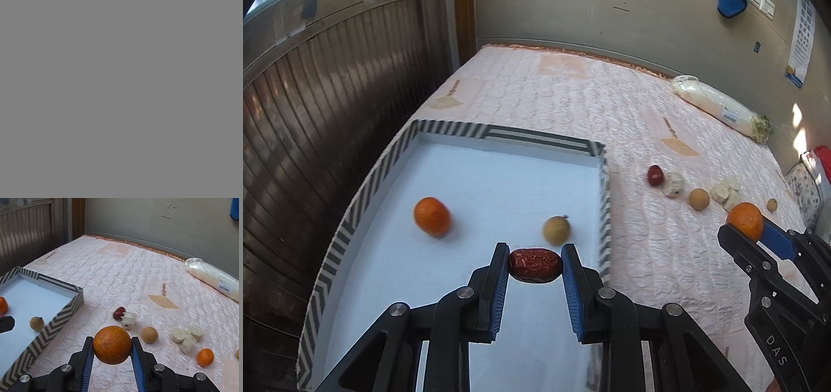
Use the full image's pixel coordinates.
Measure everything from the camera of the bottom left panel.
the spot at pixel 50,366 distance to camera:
16 cm.
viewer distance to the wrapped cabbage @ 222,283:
37 cm.
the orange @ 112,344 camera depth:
10 cm.
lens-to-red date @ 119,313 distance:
24 cm.
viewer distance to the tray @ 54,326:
19 cm.
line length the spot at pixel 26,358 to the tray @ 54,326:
7 cm.
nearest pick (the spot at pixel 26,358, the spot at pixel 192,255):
The spot at pixel 26,358.
